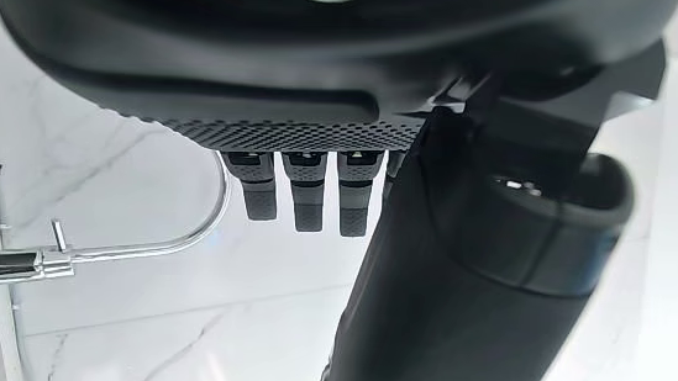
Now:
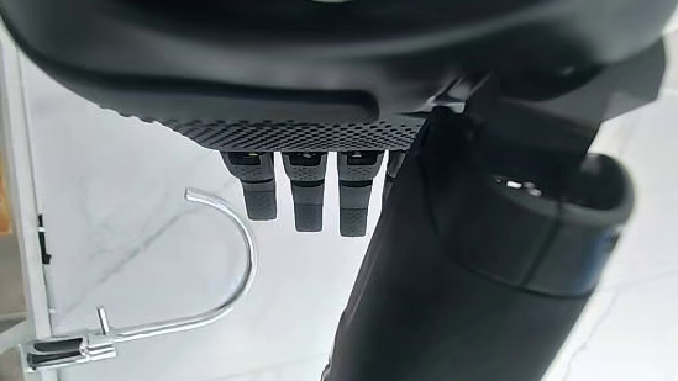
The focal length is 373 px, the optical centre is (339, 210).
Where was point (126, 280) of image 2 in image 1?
[87, 201]
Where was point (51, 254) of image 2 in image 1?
[1, 164]
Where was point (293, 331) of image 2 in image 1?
[265, 267]
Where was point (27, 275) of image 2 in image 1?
out of view
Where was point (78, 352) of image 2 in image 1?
[31, 267]
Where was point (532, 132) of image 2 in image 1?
on the gripper
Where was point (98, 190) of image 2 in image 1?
[54, 98]
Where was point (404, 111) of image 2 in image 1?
on the gripper
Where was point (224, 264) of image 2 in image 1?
[195, 193]
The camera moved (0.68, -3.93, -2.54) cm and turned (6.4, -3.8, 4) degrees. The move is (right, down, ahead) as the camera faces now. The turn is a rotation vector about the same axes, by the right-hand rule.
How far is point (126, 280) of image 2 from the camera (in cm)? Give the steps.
Same point in image 1: (87, 201)
Lens distortion: small
With the camera's turn undone = (87, 201) rotated by (-6.4, 3.8, -4) degrees = (122, 258)
Shift in y = 258 - 280 = -22 px
Pixels from centre = 258 - 210 = 48 px
Depth = (focal length * move down - pixels from centre * move ahead) / shift = (373 * (-3.93) - 48 * (-2.54)) / (-22) = (-1465.89 - (-121.92)) / (-22) = -1343.97 / (-22) = 61.1 cm
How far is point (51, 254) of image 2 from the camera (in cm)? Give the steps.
Same point in image 1: (1, 164)
Lens distortion: small
With the camera's turn undone = (1, 164) rotated by (-6.4, 3.8, -4) degrees = (44, 229)
Shift in y = 229 - 254 = -25 px
Pixels from centre = 229 - 210 = 19 px
Depth = (focal length * move down - pixels from centre * move ahead) / shift = (373 * (-3.93) - 19 * (-2.54)) / (-25) = (-1465.89 - (-48.26)) / (-25) = -1417.63 / (-25) = 56.7 cm
